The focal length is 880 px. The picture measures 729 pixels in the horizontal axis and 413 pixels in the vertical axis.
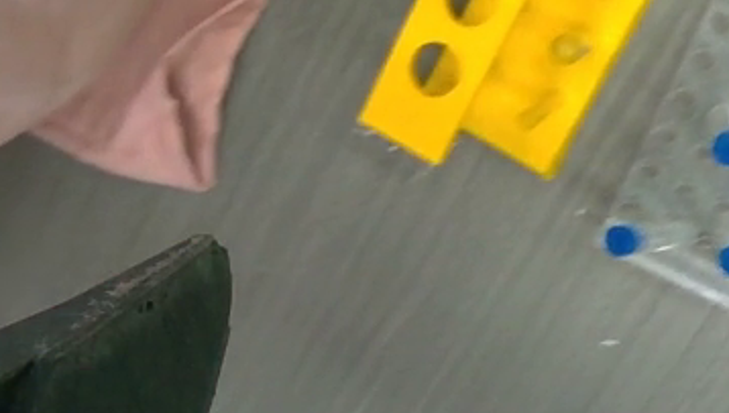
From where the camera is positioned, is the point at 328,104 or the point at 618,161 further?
the point at 328,104

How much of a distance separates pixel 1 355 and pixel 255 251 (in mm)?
404

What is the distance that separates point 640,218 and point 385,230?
134 mm

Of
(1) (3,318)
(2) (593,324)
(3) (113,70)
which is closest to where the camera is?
(2) (593,324)

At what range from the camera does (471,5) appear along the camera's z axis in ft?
1.148

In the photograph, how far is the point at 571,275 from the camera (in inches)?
17.36

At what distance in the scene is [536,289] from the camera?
0.450 meters

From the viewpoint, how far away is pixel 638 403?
443 mm

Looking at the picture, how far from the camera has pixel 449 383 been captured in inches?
18.88

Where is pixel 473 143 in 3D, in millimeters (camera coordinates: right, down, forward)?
(56, -32, 444)

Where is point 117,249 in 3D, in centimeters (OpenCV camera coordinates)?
(-13.9, 2.3, 53.6)

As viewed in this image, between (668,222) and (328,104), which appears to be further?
(328,104)

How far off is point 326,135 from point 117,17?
0.487 feet

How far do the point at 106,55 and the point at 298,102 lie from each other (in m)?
0.124

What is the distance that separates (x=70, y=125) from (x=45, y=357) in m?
0.437

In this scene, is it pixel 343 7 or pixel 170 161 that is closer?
pixel 343 7

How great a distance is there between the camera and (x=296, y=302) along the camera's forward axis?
502 mm

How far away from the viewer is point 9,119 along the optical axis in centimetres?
33.4

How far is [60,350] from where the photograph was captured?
0.333 ft

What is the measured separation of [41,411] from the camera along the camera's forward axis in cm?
9.7

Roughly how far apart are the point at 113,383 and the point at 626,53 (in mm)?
346

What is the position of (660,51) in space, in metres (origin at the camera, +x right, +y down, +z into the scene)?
(0.141, -0.074, 0.400)

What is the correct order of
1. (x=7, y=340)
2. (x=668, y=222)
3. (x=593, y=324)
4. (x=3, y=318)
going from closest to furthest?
(x=7, y=340) < (x=668, y=222) < (x=593, y=324) < (x=3, y=318)
